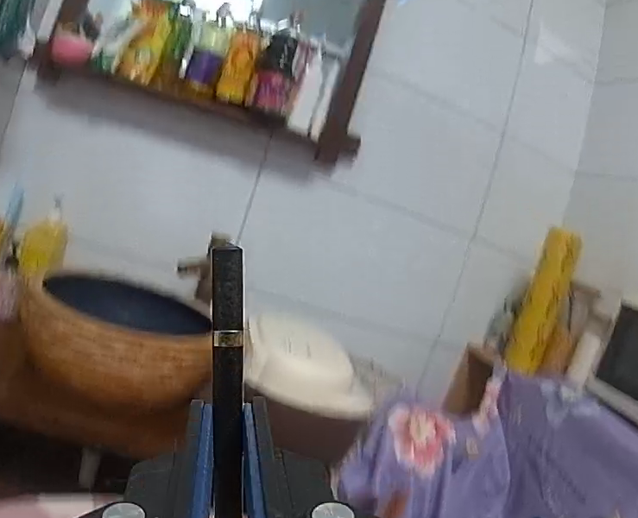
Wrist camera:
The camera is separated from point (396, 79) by 1.252 meters.
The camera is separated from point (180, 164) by 1.147 meters.
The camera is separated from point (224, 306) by 0.109 meters.
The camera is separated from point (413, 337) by 1.383 meters.
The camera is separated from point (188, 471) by 0.087 meters.
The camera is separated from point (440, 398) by 1.444 meters.
